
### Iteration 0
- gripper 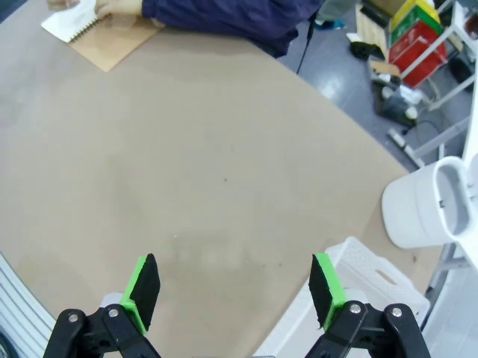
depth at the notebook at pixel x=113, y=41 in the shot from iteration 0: 44 cm
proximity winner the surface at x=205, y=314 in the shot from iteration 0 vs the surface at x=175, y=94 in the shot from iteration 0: the surface at x=205, y=314 in the shot from iteration 0

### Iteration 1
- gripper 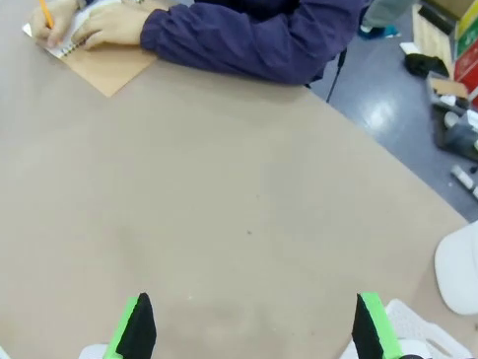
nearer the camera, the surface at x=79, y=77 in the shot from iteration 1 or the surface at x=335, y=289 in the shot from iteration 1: the surface at x=335, y=289 in the shot from iteration 1

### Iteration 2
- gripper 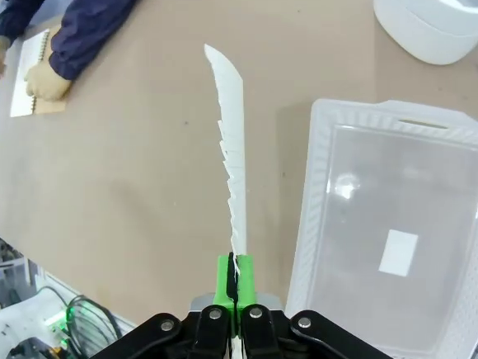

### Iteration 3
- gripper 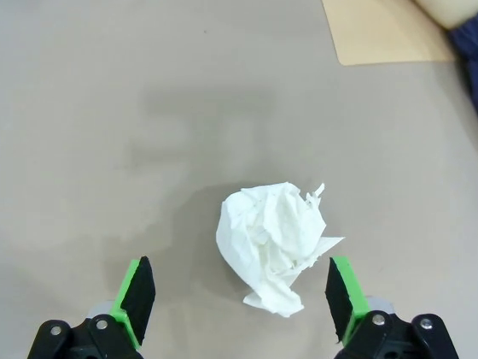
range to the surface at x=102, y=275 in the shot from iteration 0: 35 cm
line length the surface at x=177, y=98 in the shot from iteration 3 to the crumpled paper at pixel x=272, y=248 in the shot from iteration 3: 10 cm

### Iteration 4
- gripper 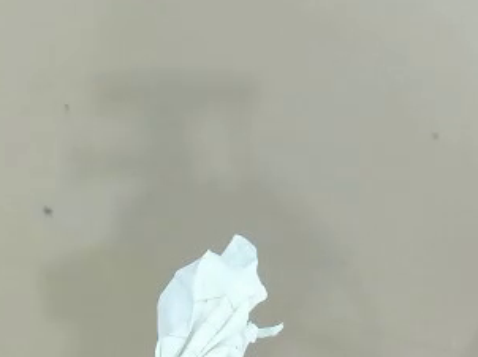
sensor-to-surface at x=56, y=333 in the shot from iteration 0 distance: 7 cm
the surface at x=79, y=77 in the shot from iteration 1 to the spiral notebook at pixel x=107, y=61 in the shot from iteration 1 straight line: 5 cm
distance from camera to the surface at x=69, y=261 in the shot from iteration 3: 18 cm
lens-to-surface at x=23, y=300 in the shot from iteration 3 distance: 18 cm
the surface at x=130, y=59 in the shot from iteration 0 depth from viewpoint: 44 cm
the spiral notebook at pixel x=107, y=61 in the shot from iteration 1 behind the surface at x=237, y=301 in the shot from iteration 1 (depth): 13 cm
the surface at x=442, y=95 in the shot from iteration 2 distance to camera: 27 cm
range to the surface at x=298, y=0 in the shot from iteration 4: 30 cm
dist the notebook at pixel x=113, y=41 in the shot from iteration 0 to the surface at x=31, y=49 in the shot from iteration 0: 21 cm
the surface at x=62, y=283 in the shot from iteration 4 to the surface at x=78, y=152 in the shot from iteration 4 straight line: 7 cm
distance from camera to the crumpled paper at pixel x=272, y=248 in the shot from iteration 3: 16 cm
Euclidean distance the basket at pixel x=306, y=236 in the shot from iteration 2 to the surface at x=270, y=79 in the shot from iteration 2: 19 cm
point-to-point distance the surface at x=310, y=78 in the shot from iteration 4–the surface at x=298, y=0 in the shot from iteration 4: 4 cm
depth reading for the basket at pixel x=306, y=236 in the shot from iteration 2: 28 cm
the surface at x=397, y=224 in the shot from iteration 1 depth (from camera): 49 cm
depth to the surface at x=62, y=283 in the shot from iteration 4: 28 cm
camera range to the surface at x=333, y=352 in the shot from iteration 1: 41 cm
